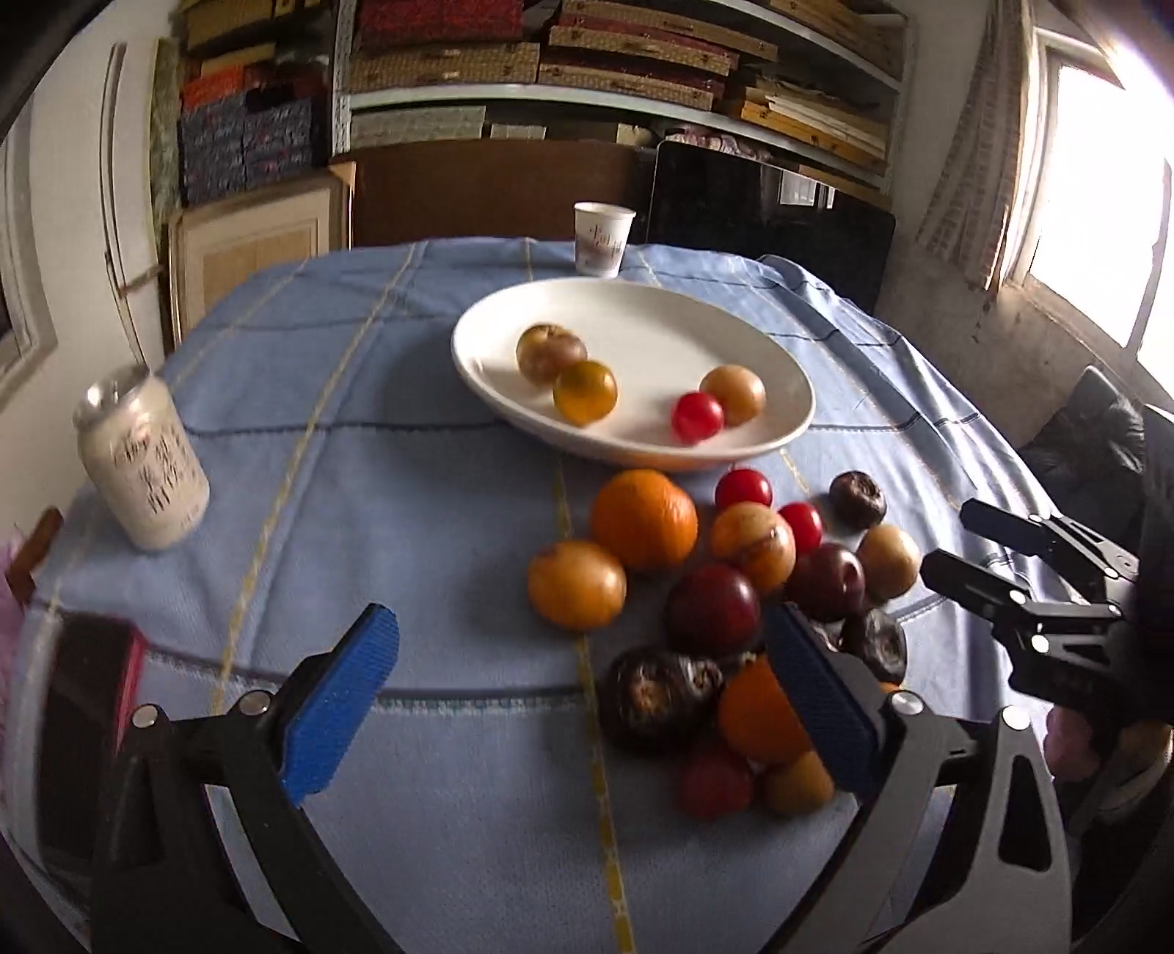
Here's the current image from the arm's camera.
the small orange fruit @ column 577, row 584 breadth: 39 mm
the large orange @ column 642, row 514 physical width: 46 mm
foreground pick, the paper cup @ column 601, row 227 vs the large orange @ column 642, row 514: the large orange
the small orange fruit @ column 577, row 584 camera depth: 169 mm
